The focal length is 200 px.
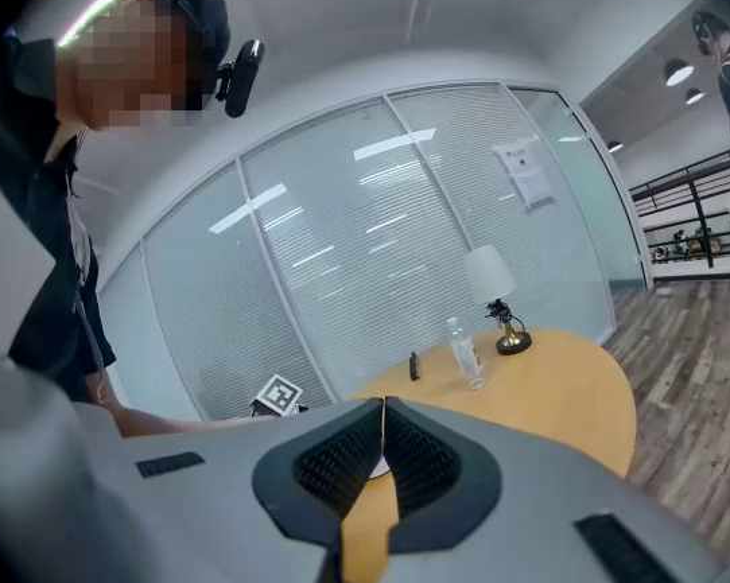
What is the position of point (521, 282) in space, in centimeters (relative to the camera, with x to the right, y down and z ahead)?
(94.9, -6.6, 103.7)

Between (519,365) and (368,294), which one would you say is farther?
(368,294)

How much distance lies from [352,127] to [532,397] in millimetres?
1635

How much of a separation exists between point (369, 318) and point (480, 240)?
0.785 meters

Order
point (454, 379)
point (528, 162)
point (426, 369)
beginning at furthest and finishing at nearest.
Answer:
point (528, 162) > point (426, 369) > point (454, 379)

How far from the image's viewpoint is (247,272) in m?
1.178

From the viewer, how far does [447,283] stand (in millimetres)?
1080

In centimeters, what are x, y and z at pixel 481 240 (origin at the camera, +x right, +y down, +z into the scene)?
(67.4, -30.7, 106.6)

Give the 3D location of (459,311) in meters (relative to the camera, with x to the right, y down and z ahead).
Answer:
(0.532, 0.112, 1.069)

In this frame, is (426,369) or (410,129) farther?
(410,129)

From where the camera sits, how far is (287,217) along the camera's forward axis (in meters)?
1.167

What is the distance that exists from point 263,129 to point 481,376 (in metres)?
1.916

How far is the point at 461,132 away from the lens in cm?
109.6

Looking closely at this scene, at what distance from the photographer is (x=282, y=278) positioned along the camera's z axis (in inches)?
45.52

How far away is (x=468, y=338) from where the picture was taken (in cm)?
52.5

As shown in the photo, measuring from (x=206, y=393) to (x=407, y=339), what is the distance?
4.768ft

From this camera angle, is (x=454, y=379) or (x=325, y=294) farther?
(x=325, y=294)

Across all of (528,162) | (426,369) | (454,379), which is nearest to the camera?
(454,379)

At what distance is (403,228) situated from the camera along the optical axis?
3.638ft

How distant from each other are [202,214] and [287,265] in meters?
0.815

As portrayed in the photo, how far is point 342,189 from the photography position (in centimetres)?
114.5

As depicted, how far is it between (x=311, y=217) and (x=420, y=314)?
833 millimetres

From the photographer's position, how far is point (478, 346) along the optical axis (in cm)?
76.3
